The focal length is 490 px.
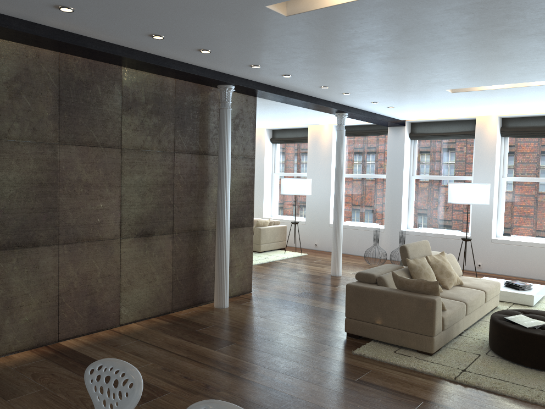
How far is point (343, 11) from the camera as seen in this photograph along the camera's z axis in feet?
12.1

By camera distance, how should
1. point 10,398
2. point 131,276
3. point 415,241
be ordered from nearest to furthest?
point 10,398
point 131,276
point 415,241

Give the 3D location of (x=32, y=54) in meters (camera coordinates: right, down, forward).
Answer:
(-2.26, -1.42, 4.59)

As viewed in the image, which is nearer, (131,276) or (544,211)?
(131,276)

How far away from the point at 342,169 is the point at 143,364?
526cm

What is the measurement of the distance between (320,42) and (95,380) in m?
3.47

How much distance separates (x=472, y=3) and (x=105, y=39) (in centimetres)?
324

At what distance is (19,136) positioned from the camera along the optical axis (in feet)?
14.9

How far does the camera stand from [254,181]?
7.21 m

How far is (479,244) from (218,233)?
567 centimetres

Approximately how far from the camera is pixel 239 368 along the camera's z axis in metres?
4.40

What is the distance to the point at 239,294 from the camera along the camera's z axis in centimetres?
710

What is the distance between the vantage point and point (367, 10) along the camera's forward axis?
3.64m

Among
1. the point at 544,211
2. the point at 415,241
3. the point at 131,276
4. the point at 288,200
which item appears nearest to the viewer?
the point at 131,276

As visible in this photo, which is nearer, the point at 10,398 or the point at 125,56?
the point at 10,398

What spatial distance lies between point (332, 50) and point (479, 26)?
4.56 feet

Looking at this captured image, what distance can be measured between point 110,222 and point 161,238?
73 cm

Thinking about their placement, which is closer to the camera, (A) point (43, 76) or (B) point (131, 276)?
(A) point (43, 76)

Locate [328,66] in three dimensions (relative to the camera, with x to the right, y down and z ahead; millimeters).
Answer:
(637, -1557, 5507)

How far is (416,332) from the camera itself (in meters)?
4.87

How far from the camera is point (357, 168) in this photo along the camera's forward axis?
11466 mm

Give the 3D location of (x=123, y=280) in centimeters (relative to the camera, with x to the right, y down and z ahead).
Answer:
(-169, 86, 552)

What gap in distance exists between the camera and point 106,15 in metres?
3.93
